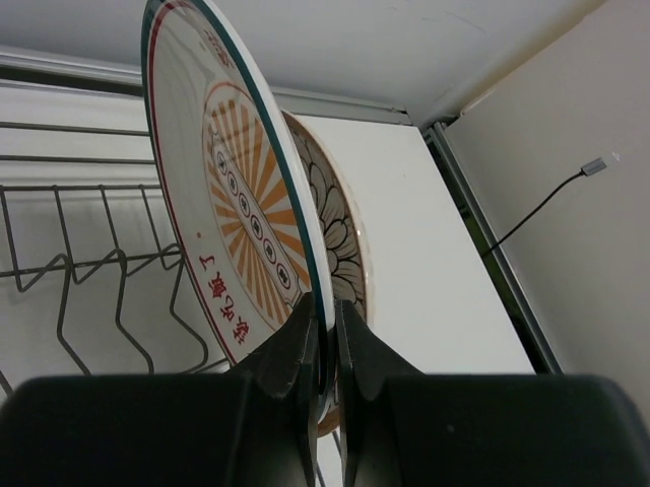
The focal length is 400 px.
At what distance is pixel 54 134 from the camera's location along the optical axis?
32.1 cm

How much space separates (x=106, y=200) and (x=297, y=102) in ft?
1.00

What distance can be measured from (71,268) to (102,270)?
0.02 m

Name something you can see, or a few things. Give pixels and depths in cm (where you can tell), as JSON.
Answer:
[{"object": "bent divider prongs", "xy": [123, 294], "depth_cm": 30.4}, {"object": "sunburst plate", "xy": [235, 224]}, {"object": "upright petal plate", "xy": [340, 238], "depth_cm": 21.0}]

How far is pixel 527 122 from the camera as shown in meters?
0.79

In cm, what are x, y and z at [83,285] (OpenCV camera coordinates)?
(-18.2, 2.7, 29.0)

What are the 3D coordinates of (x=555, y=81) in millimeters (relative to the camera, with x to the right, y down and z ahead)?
(418, -313, 742)

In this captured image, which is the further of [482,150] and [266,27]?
[482,150]

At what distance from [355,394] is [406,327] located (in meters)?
0.42

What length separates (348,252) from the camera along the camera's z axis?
0.21 metres

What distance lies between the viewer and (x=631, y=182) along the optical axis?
68.0cm

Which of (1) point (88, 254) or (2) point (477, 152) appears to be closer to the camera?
(1) point (88, 254)

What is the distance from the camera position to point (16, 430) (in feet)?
0.10

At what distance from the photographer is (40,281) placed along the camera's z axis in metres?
0.28

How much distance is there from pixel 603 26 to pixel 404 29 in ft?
1.24

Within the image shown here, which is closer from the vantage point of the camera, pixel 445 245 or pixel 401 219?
pixel 401 219

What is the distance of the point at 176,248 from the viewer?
0.34m

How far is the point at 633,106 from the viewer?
662mm
